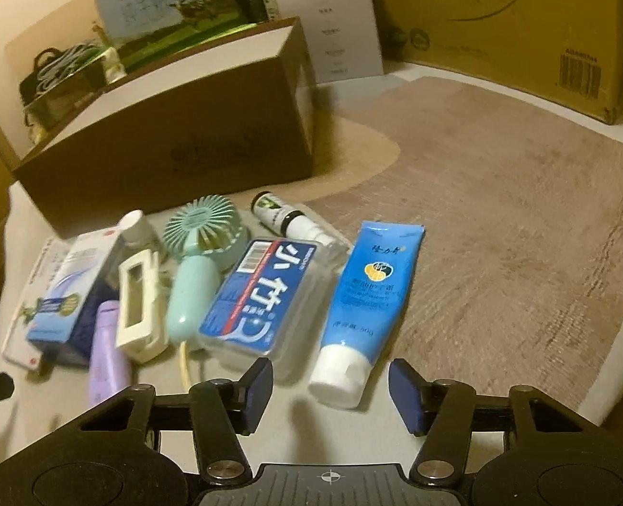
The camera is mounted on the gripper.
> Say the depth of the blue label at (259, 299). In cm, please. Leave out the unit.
19.8
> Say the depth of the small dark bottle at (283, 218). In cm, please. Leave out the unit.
25.9
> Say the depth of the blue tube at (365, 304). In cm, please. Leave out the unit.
20.0
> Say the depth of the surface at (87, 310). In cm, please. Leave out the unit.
22.5
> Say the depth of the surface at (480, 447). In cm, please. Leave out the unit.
12.5
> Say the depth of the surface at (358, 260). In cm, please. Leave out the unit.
23.2
